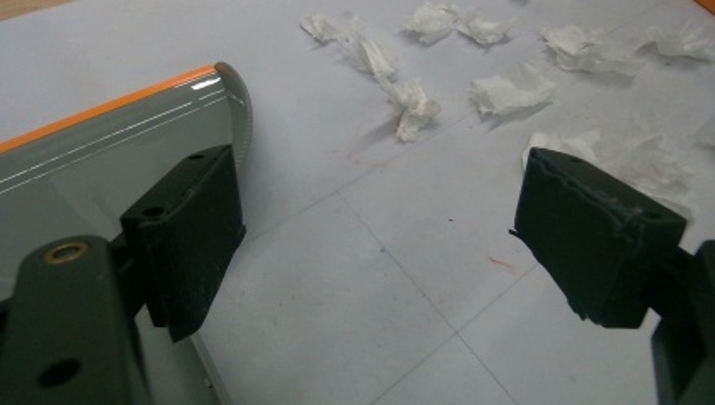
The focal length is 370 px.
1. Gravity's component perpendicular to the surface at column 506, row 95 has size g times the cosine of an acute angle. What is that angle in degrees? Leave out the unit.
9
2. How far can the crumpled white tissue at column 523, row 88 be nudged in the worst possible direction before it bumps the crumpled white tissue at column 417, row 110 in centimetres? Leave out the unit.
2.9
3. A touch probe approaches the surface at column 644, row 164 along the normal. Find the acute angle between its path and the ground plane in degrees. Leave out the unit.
19
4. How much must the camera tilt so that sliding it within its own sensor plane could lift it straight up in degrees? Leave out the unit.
57
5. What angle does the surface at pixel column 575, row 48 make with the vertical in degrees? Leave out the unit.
85
